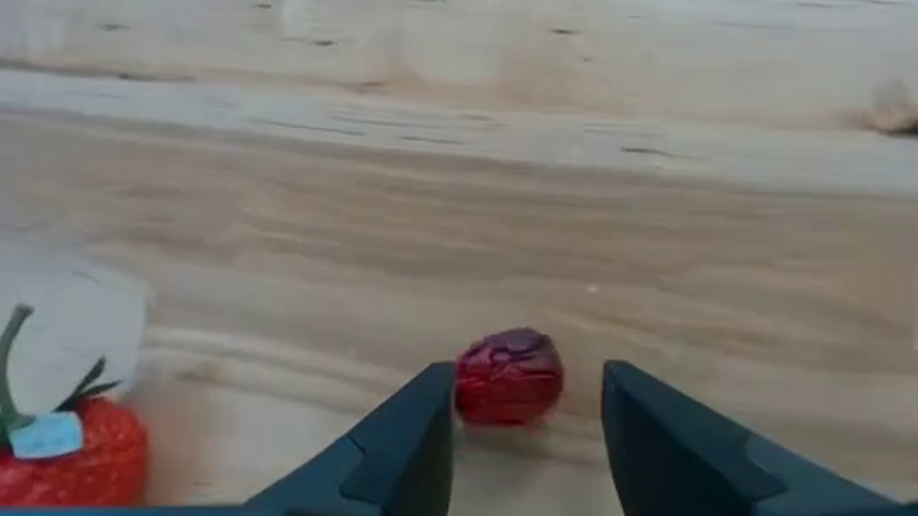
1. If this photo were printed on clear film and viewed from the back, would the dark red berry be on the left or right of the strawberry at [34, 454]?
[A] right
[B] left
[B] left
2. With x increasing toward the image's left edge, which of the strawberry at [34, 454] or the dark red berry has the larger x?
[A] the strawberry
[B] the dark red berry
[A] the strawberry
